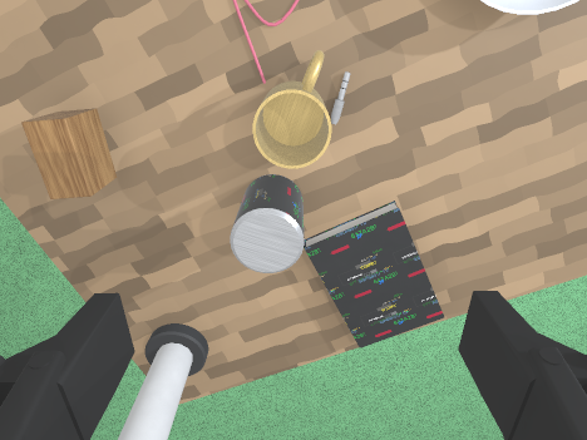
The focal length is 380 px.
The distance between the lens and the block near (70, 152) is 0.38 metres.
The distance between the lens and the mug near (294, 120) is 0.43 metres.
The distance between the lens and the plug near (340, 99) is 0.41 metres.
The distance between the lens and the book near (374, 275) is 0.49 metres.
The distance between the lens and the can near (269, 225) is 0.36 metres.
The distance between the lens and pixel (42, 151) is 0.38 metres.
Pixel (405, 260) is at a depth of 0.48 metres.
